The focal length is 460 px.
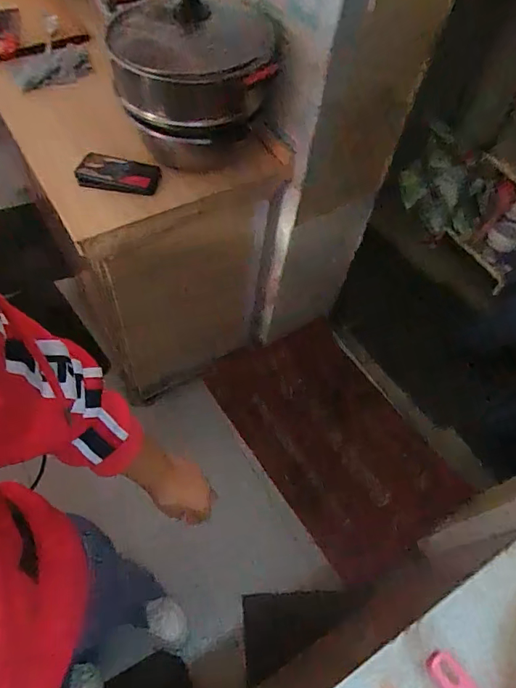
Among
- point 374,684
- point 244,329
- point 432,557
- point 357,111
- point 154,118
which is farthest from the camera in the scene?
point 244,329

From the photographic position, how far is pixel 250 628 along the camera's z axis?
1.13m

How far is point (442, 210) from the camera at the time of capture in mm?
1907

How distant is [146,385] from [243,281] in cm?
47.0

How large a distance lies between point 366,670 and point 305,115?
90.3 centimetres

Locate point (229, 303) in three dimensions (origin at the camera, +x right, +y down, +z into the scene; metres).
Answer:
(-0.078, -0.106, 1.212)

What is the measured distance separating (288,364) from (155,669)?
2.877 ft

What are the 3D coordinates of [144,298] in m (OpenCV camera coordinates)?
(-0.291, -0.115, 1.154)

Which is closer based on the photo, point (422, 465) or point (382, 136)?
point (382, 136)

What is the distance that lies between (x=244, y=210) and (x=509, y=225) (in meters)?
1.25

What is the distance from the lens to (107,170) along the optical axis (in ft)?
2.95

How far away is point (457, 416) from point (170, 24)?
4.060ft

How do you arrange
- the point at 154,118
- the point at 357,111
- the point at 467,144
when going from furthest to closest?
the point at 467,144
the point at 357,111
the point at 154,118

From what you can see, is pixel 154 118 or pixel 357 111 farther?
pixel 357 111

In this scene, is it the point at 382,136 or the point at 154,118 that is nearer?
the point at 154,118

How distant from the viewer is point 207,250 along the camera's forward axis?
3.418 ft

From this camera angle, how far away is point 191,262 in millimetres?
1071

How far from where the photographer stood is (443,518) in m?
1.16

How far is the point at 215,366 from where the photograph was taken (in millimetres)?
1440

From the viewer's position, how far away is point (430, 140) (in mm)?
1912

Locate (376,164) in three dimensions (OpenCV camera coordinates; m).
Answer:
(0.259, -0.397, 1.038)

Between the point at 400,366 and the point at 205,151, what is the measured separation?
949 mm

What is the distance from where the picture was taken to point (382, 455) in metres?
1.34
